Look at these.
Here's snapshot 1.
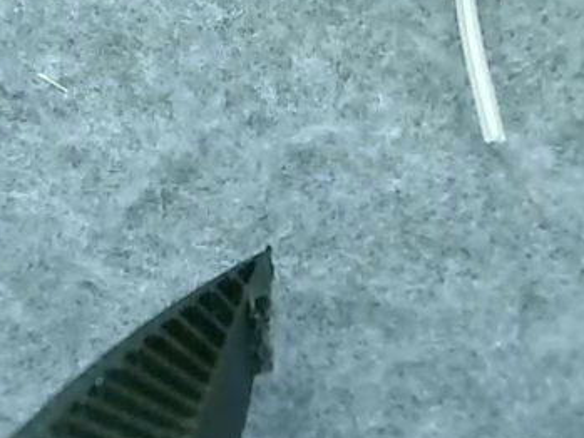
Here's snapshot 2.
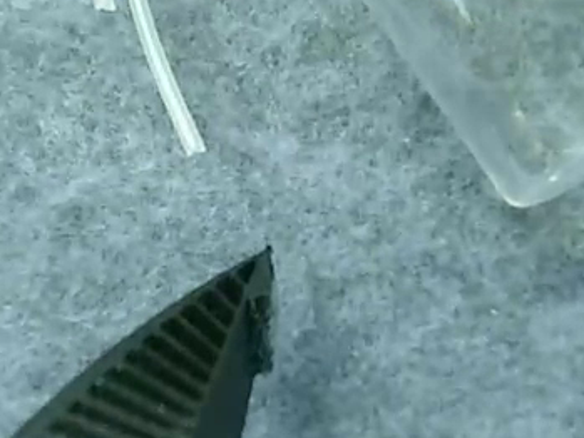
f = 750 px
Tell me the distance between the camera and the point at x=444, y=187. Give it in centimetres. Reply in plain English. The point at x=444, y=187 appears at a camera distance of 13.3 cm.
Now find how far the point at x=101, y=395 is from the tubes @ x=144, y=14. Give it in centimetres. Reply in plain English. From the tubes @ x=144, y=14 to the point at x=101, y=395 it is 7.3 cm.
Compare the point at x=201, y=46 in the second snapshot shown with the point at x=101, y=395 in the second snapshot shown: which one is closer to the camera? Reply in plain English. When the point at x=201, y=46 in the second snapshot shown and the point at x=101, y=395 in the second snapshot shown are compared by distance to the camera, the closer is the point at x=101, y=395 in the second snapshot shown.
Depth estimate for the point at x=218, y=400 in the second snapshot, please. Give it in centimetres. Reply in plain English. The photo places the point at x=218, y=400 in the second snapshot at a depth of 10.5 cm.
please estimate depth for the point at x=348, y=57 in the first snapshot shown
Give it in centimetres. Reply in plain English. The distance between the camera and the point at x=348, y=57 in the first snapshot shown comes out to 13.4 cm.
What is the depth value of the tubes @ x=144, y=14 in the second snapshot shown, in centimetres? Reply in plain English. From where the picture was taken, the tubes @ x=144, y=14 in the second snapshot shown is about 13.8 cm away.
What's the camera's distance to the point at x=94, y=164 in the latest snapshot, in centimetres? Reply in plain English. Along the camera's viewing axis, the point at x=94, y=164 in the latest snapshot is 14.0 cm out.
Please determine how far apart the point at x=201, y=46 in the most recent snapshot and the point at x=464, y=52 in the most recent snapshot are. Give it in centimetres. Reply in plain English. Straight-line distance, the point at x=201, y=46 in the most recent snapshot to the point at x=464, y=52 in the most recent snapshot: 4.7 cm.
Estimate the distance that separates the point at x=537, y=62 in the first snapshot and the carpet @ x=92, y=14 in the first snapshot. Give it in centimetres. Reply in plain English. distance from the point at x=537, y=62 in the first snapshot to the carpet @ x=92, y=14 in the first snapshot is roughly 8.1 cm
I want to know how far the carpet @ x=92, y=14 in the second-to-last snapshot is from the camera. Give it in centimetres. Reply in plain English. The depth of the carpet @ x=92, y=14 in the second-to-last snapshot is 13.9 cm.
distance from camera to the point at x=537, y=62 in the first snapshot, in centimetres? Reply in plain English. In camera coordinates, the point at x=537, y=62 in the first snapshot has a depth of 13.1 cm.
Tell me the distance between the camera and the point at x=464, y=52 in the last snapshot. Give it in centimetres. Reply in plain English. From where the picture was taken, the point at x=464, y=52 in the last snapshot is about 13.2 cm away.
